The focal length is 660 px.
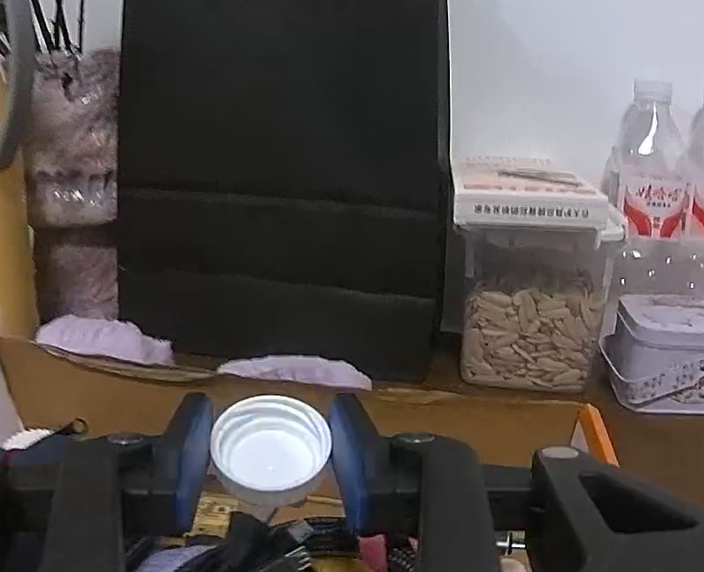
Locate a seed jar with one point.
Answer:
[533,313]

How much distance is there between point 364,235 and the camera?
0.460 metres

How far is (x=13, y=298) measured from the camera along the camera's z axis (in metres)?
0.422

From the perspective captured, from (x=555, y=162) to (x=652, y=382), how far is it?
0.665 ft

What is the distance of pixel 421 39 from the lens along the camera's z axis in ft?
1.342

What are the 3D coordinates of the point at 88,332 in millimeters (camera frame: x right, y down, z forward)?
(-163, 30, 390)

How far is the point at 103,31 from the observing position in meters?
0.576

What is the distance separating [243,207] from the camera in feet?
1.570

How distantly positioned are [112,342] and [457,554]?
13.78 inches

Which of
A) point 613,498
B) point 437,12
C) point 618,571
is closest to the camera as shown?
point 618,571

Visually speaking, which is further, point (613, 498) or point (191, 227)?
point (191, 227)

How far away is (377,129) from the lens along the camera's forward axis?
437 millimetres

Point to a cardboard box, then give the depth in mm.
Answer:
[453,419], 303 mm

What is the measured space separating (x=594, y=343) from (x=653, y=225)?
10.9cm

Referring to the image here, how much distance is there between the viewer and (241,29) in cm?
44.5

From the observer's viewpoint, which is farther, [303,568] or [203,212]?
[203,212]

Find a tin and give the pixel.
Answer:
[684,357]

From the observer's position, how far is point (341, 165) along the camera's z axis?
1.481 ft

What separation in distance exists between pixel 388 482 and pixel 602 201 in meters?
0.334

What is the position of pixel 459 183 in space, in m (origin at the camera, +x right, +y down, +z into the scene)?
(0.068, -0.063, 0.407)

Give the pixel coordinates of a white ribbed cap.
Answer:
(272, 447)
